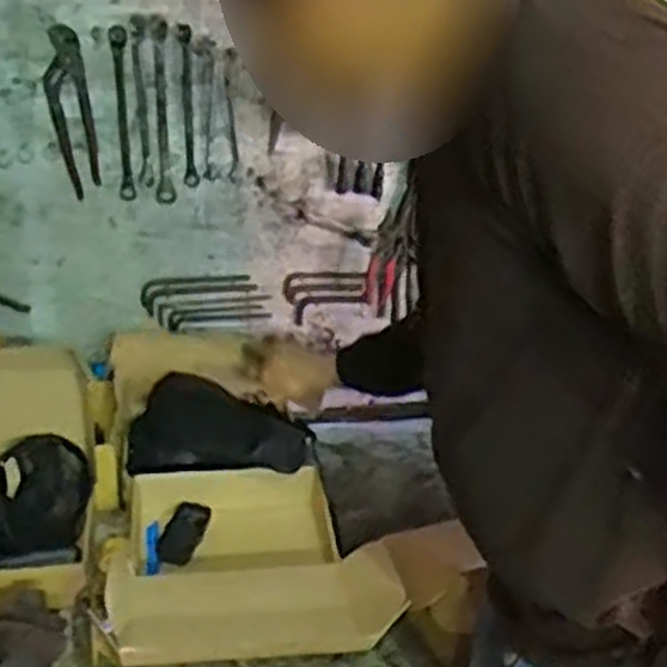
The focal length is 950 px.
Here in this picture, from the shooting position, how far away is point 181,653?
967mm

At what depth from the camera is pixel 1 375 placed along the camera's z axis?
1263mm

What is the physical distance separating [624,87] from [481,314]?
19.8 centimetres

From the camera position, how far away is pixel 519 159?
60.4 centimetres

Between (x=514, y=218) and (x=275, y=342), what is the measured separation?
0.709 m

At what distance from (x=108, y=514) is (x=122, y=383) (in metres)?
0.219

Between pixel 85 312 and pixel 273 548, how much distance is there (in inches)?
18.65

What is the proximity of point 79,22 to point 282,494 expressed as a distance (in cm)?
70.2

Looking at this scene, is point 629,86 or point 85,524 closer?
point 629,86

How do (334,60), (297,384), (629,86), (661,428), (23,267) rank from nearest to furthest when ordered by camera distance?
(629,86) < (661,428) < (334,60) < (297,384) < (23,267)

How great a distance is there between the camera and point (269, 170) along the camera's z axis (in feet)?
4.650

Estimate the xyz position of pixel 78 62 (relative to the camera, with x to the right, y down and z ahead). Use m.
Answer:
(-0.347, -0.368, 1.304)

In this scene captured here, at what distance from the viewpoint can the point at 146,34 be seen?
1.305 meters

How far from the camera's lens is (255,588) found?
113.4 centimetres

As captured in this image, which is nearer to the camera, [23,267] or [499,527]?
[499,527]

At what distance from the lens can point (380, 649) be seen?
3.828ft

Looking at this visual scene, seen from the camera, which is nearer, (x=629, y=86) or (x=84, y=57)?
(x=629, y=86)

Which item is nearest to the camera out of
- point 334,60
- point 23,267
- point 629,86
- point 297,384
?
point 629,86

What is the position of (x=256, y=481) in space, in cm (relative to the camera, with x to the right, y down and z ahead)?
(-11.1, 21.2, 135.3)

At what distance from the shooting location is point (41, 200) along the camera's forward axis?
138.1cm

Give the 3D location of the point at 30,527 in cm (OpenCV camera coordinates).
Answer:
(-41.8, 26.8, 129.1)

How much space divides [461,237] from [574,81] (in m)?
0.149

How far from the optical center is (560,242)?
1.980ft
